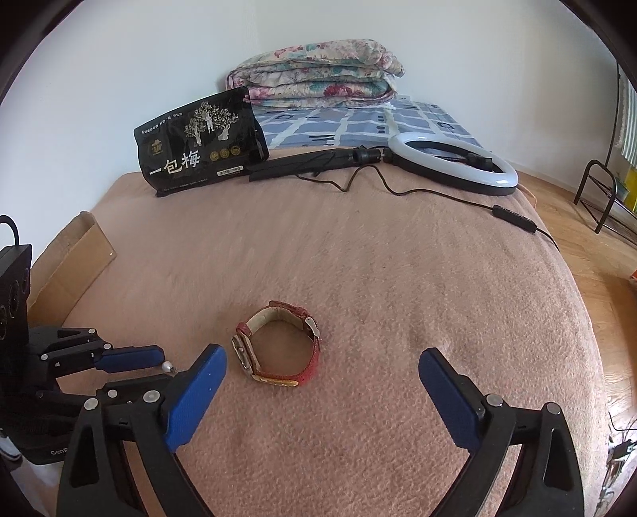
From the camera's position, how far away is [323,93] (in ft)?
2.630

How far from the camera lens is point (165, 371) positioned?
155 millimetres

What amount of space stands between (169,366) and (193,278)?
3.81 inches

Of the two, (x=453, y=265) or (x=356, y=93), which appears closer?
(x=453, y=265)

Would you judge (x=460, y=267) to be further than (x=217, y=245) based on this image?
No

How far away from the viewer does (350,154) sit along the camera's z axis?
34.7 centimetres

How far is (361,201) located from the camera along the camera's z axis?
0.288 m

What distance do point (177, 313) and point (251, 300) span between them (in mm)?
75

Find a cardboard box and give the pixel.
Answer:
(68, 271)

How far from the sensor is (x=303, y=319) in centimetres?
16.4

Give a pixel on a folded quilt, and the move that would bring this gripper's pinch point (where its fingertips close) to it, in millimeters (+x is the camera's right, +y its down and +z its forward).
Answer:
(315, 76), offset (-22, -851, 621)

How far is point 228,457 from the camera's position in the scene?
0.376 ft

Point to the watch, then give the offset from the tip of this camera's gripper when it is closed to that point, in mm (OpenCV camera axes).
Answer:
(279, 344), offset (-30, 12, 40)

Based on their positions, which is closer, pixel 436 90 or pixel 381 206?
pixel 381 206

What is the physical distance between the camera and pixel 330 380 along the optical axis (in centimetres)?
14.9

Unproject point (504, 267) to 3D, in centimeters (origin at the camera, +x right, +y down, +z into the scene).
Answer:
(18.7, -1.0, 19.7)

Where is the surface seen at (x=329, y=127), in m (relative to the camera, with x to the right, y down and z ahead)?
(0.027, -0.433, 0.616)

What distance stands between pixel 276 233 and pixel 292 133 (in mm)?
477

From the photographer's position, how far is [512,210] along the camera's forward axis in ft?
0.871

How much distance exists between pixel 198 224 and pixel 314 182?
0.172m
